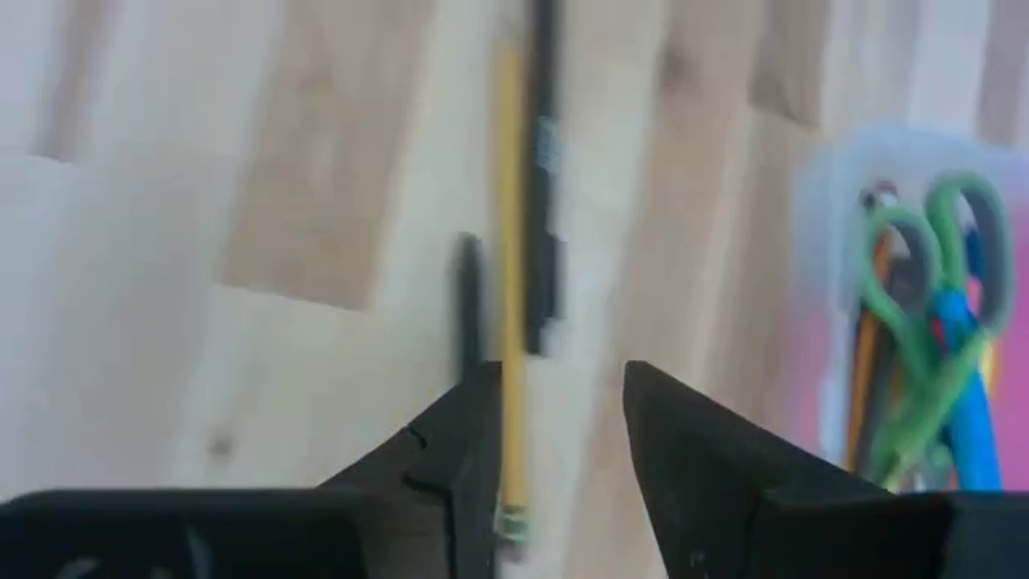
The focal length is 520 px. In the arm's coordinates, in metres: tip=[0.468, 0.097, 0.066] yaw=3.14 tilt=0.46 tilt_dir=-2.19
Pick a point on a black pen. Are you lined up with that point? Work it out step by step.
Black pen: at (545, 179)
Where the gripper would land: (486, 351)
Error right in the picture ≈ 0.021 m
Error up in the picture ≈ 0.061 m
Picture right, in the arm's axes = (cos(yaw), sin(yaw)) = (cos(3.14), sin(3.14)) = (-1.000, 0.002)
Picture up, in the arm's axes = (-sin(yaw), cos(yaw)) = (-0.002, -1.000)
Move = error right * picture right + error up * picture up = 0.021 * (-1.000, 0.002) + 0.061 * (-0.002, -1.000) = (-0.021, -0.061) m
Target = tip + move = (0.468, 0.097) + (-0.021, -0.061) = (0.447, 0.036) m
Length of the move = sqrt((-0.021)^2 + (-0.061)^2) = 0.065 m
Lined up (within 0.02 m)? 0.065 >= 0.02, so no
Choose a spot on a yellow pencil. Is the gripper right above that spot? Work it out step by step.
Yellow pencil: at (512, 306)
Where the gripper would land: (486, 351)
Error right in the picture ≈ 0.009 m
Error up in the picture ≈ 0.015 m
Picture right, in the arm's axes = (cos(yaw), sin(yaw)) = (cos(3.14), sin(3.14)) = (-1.000, 0.002)
Picture up, in the arm's axes = (-sin(yaw), cos(yaw)) = (-0.002, -1.000)
Move = error right * picture right + error up * picture up = 0.009 * (-1.000, 0.002) + 0.015 * (-0.002, -1.000) = (-0.009, -0.015) m
Target = tip + move = (0.468, 0.097) + (-0.009, -0.015) = (0.459, 0.082) m
Length of the move = sqrt((-0.009)^2 + (-0.015)^2) = 0.017 m
Lined up (within 0.02 m)? 0.017 < 0.02, so yes
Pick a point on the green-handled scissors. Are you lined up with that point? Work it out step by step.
Green-handled scissors: at (925, 274)
Where the gripper would land: (486, 351)
Error right in the picture ≈ 0.179 m
Error up in the picture ≈ 0.029 m
Picture right, in the arm's axes = (cos(yaw), sin(yaw)) = (cos(3.14), sin(3.14)) = (-1.000, 0.002)
Picture up, in the arm's axes = (-sin(yaw), cos(yaw)) = (-0.002, -1.000)
Move = error right * picture right + error up * picture up = 0.179 * (-1.000, 0.002) + 0.029 * (-0.002, -1.000) = (-0.179, -0.029) m
Target = tip + move = (0.468, 0.097) + (-0.179, -0.029) = (0.289, 0.068) m
Length of the move = sqrt((-0.179)^2 + (-0.029)^2) = 0.181 m
Lined up (within 0.02 m)? 0.181 >= 0.02, so no
